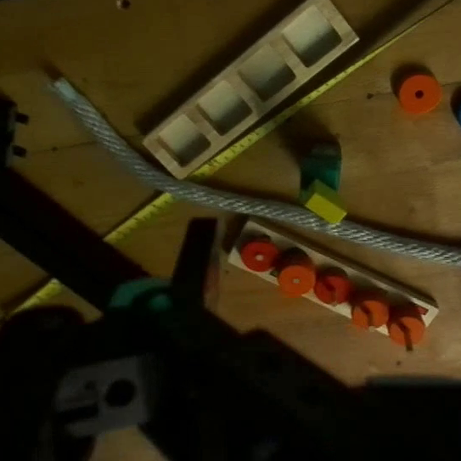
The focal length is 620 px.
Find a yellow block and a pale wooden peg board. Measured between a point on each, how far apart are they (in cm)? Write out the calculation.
Yellow block: pixel (319, 199), depth: about 52.3 cm
Pale wooden peg board: pixel (251, 86), depth: about 56.0 cm
Difference in the image plane: about 11.5 cm
Depth difference = 56.0 - 52.3 = 3.7 cm
Straight-line distance = sqrt(difference in the image plane^2 + depth difference^2) = sqrt(11.5^2 + 3.7^2) = 12.1 cm
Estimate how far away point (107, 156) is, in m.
0.605
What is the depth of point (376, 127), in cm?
57.1
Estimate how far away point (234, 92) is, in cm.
56.5
